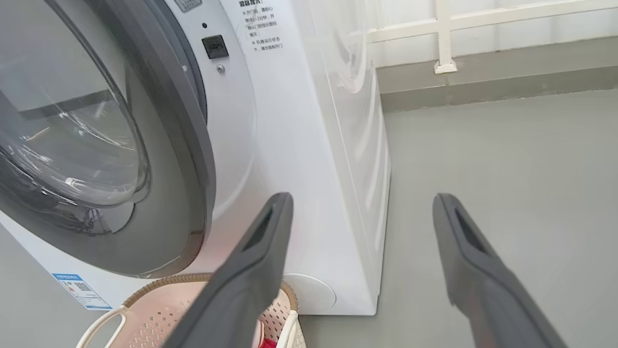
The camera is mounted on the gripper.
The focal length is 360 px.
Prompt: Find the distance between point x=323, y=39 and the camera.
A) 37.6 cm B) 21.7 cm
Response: A)

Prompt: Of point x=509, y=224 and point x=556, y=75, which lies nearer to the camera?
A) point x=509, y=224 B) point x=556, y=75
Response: A)

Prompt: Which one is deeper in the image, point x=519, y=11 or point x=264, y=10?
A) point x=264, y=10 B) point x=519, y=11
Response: B)

